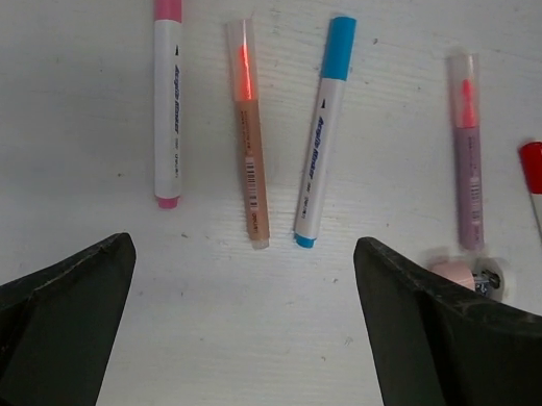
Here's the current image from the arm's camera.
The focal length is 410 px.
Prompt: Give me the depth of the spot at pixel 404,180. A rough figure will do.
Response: It's roughly 24 centimeters from the lens.

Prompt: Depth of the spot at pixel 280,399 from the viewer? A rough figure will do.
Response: Depth: 27 centimeters.

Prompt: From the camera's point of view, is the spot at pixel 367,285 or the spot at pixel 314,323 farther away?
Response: The spot at pixel 314,323 lies farther out.

